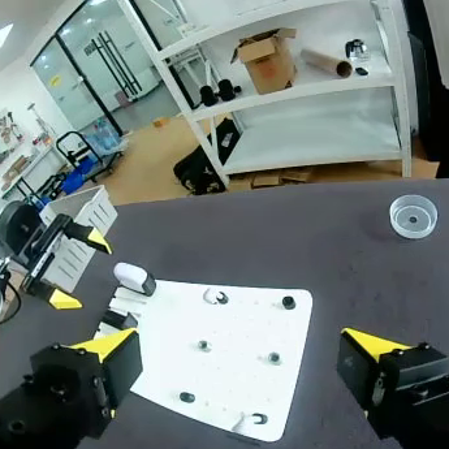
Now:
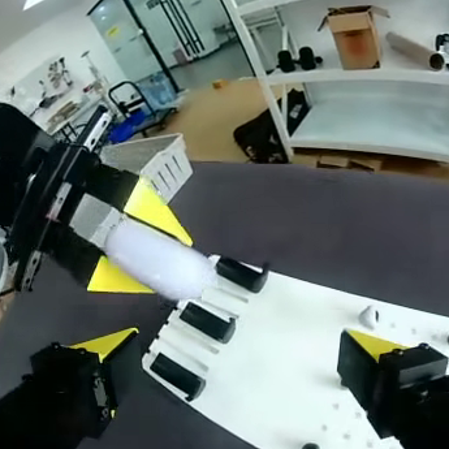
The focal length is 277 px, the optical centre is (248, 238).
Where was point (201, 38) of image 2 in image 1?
[137, 79]
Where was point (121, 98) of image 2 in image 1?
[69, 147]
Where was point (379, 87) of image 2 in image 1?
[301, 103]
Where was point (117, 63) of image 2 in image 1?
[62, 112]
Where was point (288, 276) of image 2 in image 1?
[174, 280]
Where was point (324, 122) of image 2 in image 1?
[255, 146]
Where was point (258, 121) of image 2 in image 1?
[194, 155]
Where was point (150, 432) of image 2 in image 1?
hidden
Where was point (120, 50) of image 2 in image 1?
[63, 98]
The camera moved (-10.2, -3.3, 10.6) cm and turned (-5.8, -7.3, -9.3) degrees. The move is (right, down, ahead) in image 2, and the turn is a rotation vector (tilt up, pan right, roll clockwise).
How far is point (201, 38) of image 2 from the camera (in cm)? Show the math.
Same point in image 1: (137, 79)
Lens distortion: too large to triangulate
Depth by eye ≈ 284.5 cm
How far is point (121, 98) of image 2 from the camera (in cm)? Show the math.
Same point in image 1: (69, 147)
Lens distortion: too large to triangulate
Depth by eye ≈ 320.9 cm
